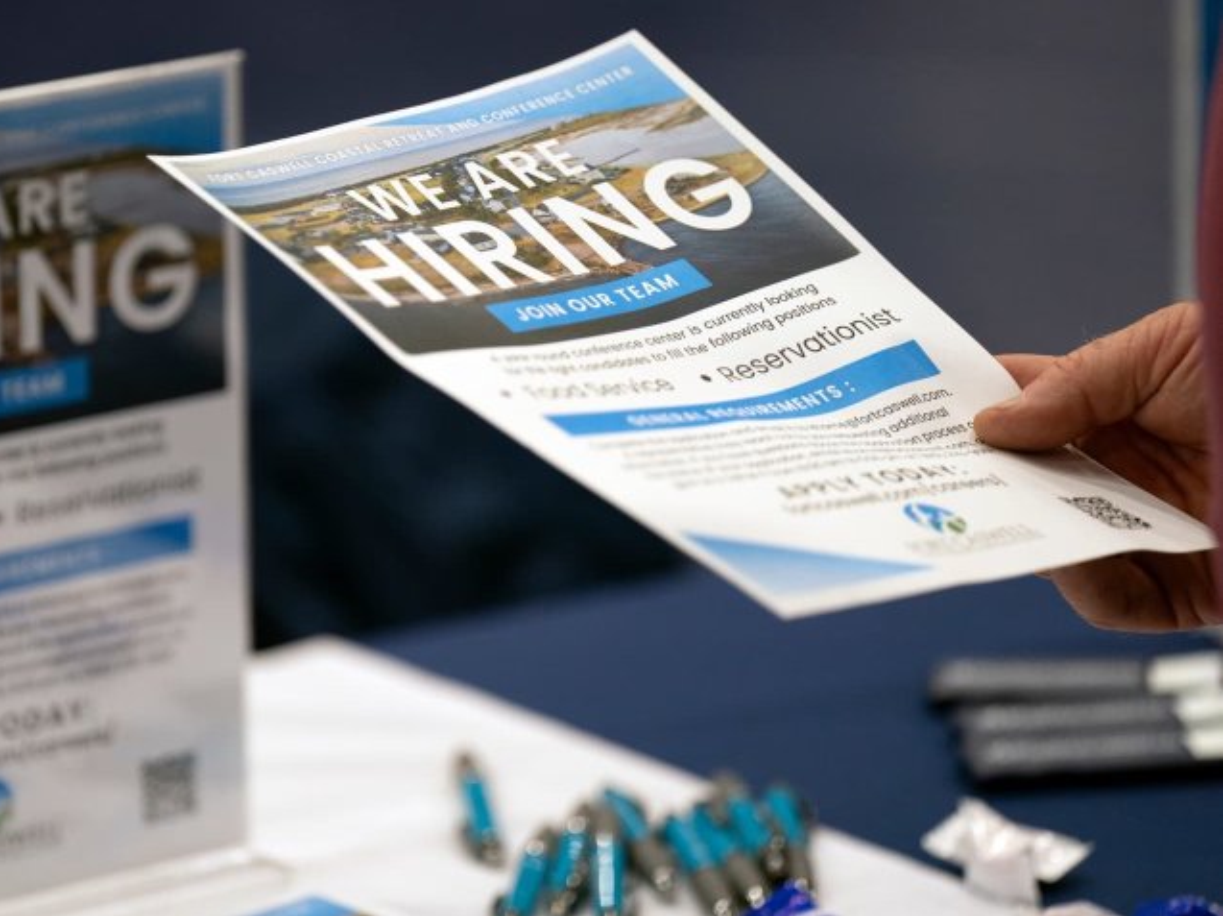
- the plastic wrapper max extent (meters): 0.05
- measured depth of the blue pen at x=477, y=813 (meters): 1.33
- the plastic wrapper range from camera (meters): 1.25
